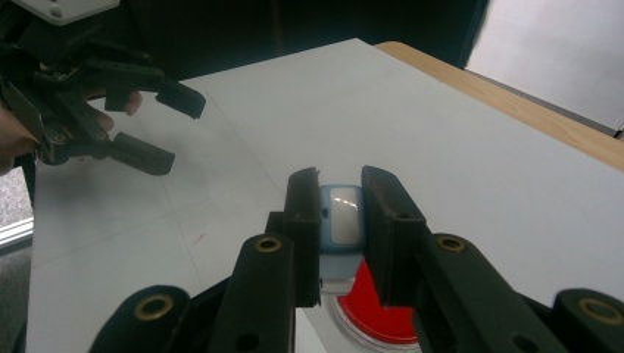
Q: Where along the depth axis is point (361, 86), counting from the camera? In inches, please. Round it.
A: 18 inches
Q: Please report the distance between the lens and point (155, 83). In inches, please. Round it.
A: 11 inches
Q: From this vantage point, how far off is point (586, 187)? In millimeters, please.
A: 299 millimeters
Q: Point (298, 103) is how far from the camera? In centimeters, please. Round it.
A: 41 centimeters
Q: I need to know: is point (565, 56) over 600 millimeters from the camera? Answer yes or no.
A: yes
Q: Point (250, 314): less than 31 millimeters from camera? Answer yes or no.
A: no
